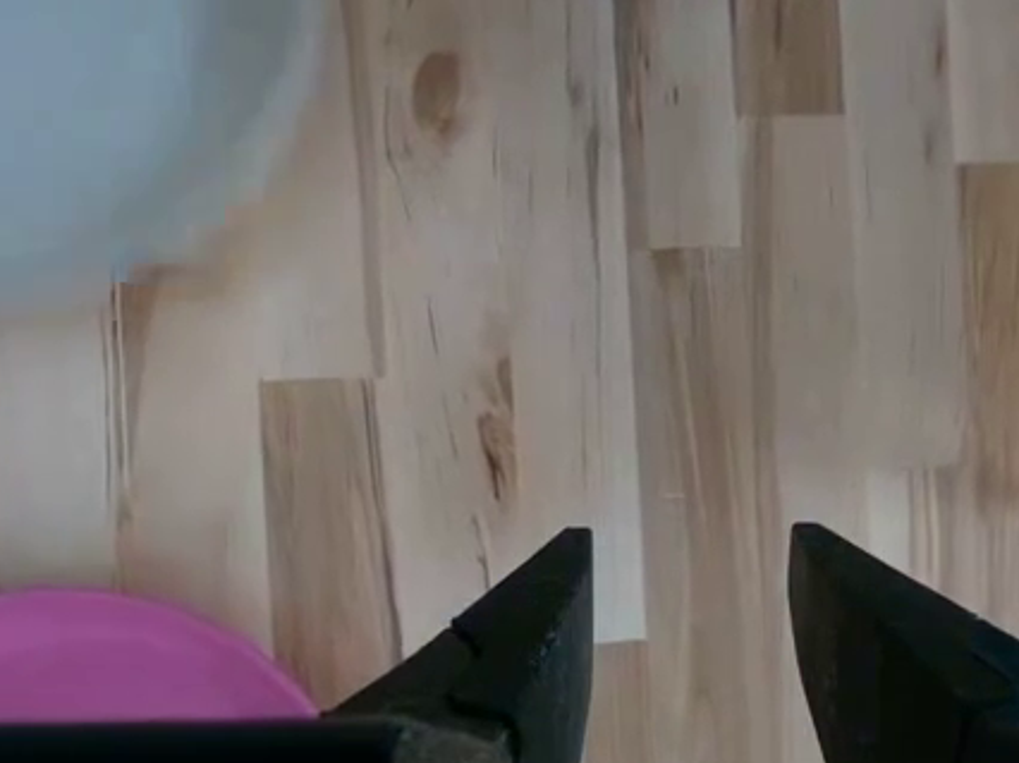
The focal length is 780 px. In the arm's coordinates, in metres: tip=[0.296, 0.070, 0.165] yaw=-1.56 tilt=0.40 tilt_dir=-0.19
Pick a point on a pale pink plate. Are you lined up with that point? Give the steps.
Pale pink plate: pixel (37, 656)
Where the gripper would land: (610, 494)
Gap right in the picture ≈ -0.189 m
Gap up in the picture ≈ -0.052 m
Picture right, in the arm's axes = (cos(yaw), sin(yaw)) = (cos(-1.56), sin(-1.56)) = (0.011, -1.000)
Picture up, in the arm's axes = (-sin(yaw), cos(yaw)) = (1.000, 0.011)
Move = gap right × picture right + gap up × picture up = -0.189 × (0.011, -1.000) + (-0.052) × (1.000, 0.011) = (-0.054, 0.188) m
Target = tip + move = (0.296, 0.070) + (-0.054, 0.188) = (0.242, 0.258) m
Distance to move = √((-0.054)² + 0.188²) = 0.196 m
Lined up (within 0.02 m)? 0.196 ≥ 0.02, so no
